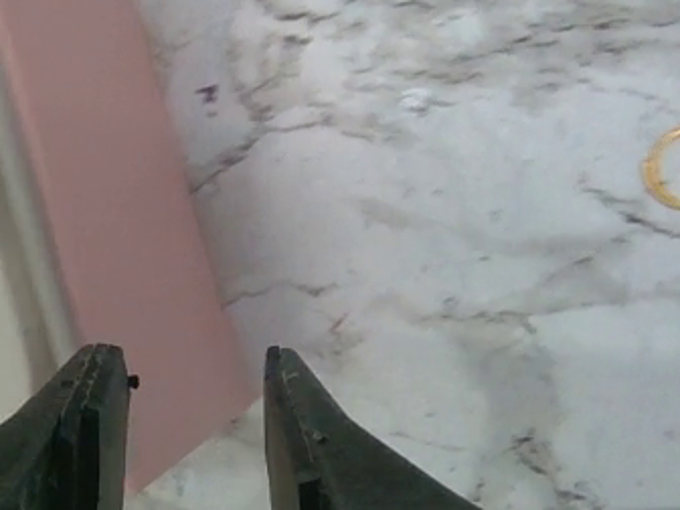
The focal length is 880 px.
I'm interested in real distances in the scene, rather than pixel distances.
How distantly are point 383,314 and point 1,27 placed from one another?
12.9 centimetres

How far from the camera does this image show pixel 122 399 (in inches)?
5.32

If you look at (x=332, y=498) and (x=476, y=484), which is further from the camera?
(x=476, y=484)

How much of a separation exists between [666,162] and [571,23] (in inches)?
1.68

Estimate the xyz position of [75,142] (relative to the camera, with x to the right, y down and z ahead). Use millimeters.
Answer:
(-64, -27, 206)

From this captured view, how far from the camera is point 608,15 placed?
0.758ft

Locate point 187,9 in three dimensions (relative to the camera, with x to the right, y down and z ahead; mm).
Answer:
(-46, -74, 259)

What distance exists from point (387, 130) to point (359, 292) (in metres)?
0.05

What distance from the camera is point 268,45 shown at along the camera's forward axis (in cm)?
25.4

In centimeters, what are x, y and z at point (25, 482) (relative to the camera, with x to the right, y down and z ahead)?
(-3.1, 2.3, 8.4)

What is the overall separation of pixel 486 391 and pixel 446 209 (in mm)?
52

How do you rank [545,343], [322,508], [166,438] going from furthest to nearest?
[545,343]
[166,438]
[322,508]

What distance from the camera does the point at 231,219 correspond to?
0.26 meters

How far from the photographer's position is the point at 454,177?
245 millimetres

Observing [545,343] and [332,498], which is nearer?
[332,498]

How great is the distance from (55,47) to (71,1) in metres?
0.02

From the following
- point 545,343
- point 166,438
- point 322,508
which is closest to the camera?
point 322,508

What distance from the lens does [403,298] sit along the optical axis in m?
0.25

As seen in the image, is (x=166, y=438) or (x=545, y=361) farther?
(x=545, y=361)

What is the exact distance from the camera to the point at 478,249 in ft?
0.81

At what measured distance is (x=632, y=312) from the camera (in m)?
0.24

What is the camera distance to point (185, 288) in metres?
0.24

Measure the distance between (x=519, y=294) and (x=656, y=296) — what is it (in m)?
0.03
